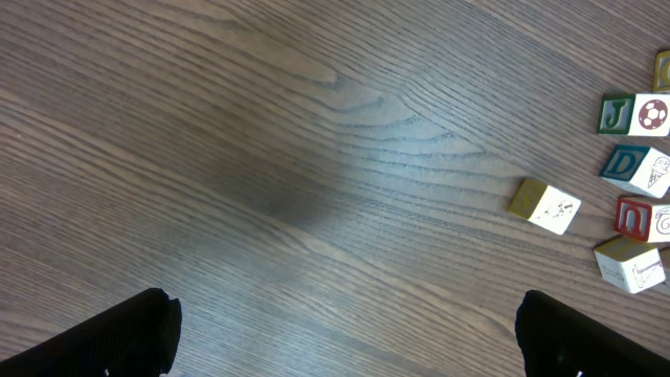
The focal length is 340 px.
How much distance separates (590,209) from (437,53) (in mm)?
188

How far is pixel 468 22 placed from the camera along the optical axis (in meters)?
0.254

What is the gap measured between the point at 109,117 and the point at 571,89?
0.357 meters

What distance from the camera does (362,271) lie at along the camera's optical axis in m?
0.286

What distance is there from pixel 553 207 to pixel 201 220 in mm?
270

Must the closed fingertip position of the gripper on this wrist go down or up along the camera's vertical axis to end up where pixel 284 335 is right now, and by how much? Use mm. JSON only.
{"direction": "down", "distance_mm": 93}

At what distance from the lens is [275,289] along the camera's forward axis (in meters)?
0.284

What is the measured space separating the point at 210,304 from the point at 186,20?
0.222 meters

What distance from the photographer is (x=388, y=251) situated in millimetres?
284

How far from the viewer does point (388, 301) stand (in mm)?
293

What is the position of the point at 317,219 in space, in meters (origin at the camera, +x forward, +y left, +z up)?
(0.275, 0.015, -0.024)

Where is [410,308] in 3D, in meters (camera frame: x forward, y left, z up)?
(0.295, -0.065, -0.104)

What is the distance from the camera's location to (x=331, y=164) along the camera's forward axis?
26.8 centimetres

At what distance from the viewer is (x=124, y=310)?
0.080 meters

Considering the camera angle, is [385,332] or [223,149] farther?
[385,332]

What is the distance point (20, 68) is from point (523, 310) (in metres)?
0.337

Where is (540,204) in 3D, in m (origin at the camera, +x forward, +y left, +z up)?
(0.251, -0.152, -0.011)

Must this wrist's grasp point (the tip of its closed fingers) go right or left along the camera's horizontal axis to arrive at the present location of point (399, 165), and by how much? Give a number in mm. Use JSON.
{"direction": "right", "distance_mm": 51}

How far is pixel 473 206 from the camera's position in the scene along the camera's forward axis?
28.1 cm

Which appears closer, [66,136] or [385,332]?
[66,136]

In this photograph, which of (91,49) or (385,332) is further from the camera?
(385,332)

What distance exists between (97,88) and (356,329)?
279 millimetres

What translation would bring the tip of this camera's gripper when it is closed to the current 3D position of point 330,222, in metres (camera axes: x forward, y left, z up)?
(0.181, 0.004, 0.007)

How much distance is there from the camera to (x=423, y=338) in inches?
11.87

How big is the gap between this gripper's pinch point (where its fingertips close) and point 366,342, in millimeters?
230
